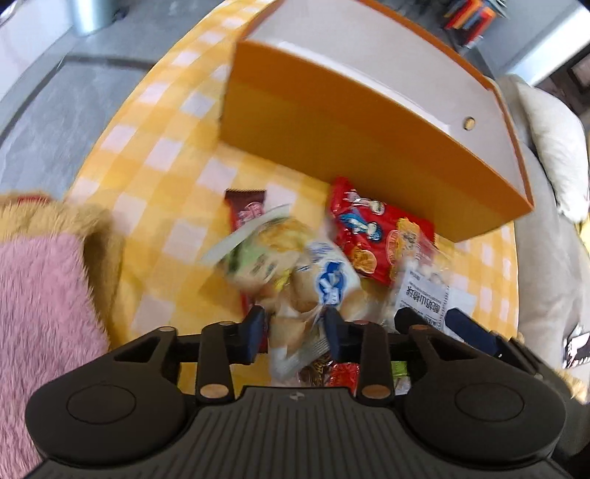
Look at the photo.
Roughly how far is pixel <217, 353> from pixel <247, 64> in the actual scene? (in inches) About 6.5 in.
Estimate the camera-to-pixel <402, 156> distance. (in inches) About 7.6 in.
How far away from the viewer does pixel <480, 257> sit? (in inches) About 11.8 in.
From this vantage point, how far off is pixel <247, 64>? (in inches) About 5.8 in.
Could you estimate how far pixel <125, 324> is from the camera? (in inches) About 6.6 in.
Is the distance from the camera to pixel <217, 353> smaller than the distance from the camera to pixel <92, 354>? Yes.
